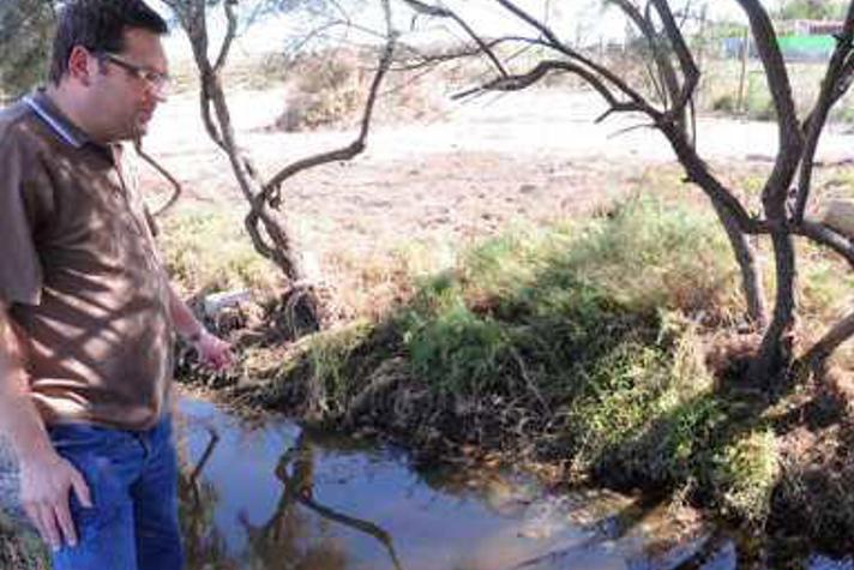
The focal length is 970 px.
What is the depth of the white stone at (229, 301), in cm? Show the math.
Edge pixels: (203, 308), (250, 295)
Actual span ≈ 33.4 cm
Apparent span = √((250 − 203)² + (308 − 295)²) = 49 px
Depth = focal length × actual span / apparent span = 970 × 33.4 / 49 = 661.2 cm
